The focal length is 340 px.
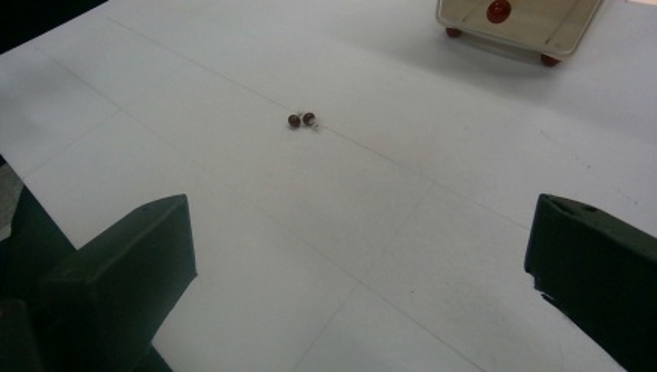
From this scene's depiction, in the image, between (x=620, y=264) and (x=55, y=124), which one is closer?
(x=620, y=264)

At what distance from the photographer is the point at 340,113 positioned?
0.300 metres

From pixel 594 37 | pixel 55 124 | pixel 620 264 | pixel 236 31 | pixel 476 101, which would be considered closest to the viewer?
pixel 620 264

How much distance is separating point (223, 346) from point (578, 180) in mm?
261

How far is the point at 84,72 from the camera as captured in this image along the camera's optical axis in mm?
394

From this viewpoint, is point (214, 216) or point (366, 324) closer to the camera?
point (366, 324)

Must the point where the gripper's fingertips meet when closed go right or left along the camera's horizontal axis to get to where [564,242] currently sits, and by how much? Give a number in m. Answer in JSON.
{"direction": "right", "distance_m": 0.047}

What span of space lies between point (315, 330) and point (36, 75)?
1.486 ft

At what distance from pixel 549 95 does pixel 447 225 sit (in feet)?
0.519

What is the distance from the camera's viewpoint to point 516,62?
30.9cm

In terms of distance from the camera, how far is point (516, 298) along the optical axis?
196mm

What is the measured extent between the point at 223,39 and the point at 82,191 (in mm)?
225

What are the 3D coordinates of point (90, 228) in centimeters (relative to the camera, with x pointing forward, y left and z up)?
(26.5, 18.8, -3.4)

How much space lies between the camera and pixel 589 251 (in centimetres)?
7.3

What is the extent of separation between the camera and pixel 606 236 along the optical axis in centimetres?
6.9

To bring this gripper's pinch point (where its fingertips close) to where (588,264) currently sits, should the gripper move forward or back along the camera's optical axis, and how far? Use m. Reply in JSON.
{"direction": "back", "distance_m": 0.039}

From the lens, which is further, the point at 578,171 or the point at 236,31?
the point at 236,31

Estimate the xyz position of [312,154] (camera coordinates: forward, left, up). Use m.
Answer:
(0.278, 0.013, 0.026)

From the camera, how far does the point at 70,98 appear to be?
0.367 metres

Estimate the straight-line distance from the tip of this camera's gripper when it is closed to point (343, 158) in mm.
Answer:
161

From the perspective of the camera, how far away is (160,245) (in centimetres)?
7.3

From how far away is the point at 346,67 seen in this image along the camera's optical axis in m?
0.336

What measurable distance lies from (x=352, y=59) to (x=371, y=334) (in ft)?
0.851

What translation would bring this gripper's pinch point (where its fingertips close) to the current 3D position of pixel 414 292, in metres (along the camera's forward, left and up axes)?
(0.093, -0.044, -0.059)

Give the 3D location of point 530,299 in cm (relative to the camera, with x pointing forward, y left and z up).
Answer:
(19.5, -11.8, -6.7)

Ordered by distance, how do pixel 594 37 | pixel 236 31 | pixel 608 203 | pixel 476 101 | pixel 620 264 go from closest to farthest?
pixel 620 264
pixel 608 203
pixel 476 101
pixel 594 37
pixel 236 31

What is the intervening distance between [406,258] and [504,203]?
7.9cm
